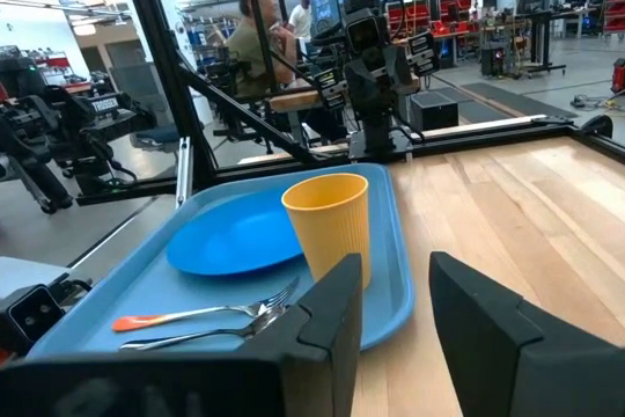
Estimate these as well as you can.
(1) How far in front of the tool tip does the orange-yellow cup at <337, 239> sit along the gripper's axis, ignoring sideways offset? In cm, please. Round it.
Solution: 21 cm
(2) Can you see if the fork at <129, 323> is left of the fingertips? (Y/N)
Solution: Y
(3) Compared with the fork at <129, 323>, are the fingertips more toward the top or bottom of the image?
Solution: Top
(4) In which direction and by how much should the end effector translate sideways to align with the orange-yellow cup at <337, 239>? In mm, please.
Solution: Left by 36 mm
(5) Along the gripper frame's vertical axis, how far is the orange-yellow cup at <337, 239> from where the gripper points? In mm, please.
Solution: Down by 87 mm
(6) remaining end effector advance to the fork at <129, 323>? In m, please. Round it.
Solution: 0.22 m
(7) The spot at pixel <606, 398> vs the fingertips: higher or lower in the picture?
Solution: Lower
